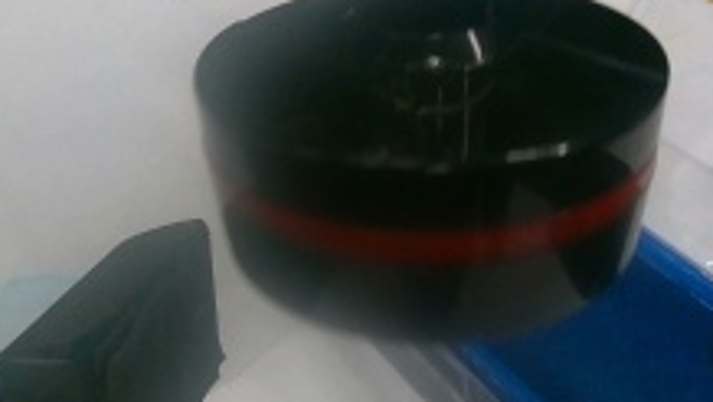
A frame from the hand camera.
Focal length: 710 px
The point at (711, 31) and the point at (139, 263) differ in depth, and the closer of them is the point at (139, 263).
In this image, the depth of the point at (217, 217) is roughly 24.1 cm.
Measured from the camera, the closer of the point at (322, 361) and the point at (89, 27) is the point at (322, 361).
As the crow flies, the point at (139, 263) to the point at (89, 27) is 28.1 cm.
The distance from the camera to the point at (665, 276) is 20.8 cm.
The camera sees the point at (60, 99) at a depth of 28.8 cm.
